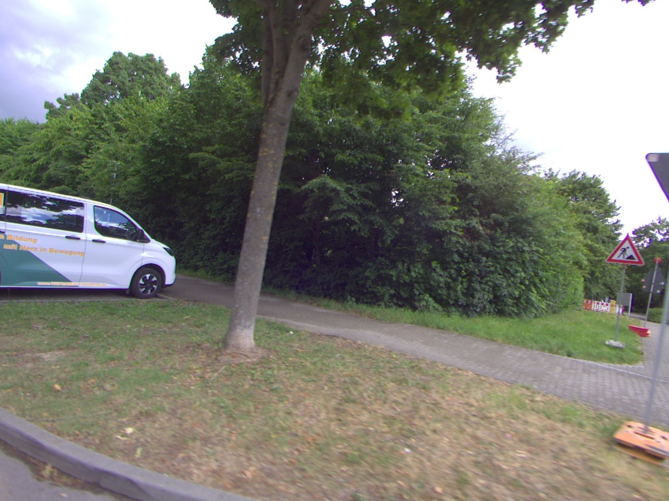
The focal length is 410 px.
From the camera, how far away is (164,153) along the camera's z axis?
14.5 meters

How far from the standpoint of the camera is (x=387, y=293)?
40.0 feet

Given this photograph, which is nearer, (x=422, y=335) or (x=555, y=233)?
(x=422, y=335)

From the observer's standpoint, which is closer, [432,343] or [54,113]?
[432,343]

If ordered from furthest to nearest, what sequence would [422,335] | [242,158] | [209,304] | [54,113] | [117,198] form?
1. [54,113]
2. [117,198]
3. [242,158]
4. [209,304]
5. [422,335]

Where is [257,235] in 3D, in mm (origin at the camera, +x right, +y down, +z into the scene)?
(-946, -181, 5142)

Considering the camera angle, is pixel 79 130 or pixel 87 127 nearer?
pixel 87 127

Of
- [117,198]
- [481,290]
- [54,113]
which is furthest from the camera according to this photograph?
[54,113]

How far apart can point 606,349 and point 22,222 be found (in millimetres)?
12360

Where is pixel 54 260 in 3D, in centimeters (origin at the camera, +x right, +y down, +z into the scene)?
(-508, 19, 770)

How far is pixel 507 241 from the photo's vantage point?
11286 millimetres

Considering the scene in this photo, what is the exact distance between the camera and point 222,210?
15.6 meters

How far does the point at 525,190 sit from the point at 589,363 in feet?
18.5

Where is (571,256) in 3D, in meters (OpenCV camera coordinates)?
(8.31, 0.19, 14.11)

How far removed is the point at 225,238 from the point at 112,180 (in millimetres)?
9126

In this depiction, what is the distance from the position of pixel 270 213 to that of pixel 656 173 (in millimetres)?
4322

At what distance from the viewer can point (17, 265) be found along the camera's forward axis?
23.8ft

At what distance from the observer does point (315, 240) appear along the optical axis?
14.7m

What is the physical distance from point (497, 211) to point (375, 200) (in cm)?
394

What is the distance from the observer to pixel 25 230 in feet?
23.9

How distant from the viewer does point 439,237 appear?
43.1ft

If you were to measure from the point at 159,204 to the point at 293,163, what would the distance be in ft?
26.1

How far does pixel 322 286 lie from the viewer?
13497 millimetres
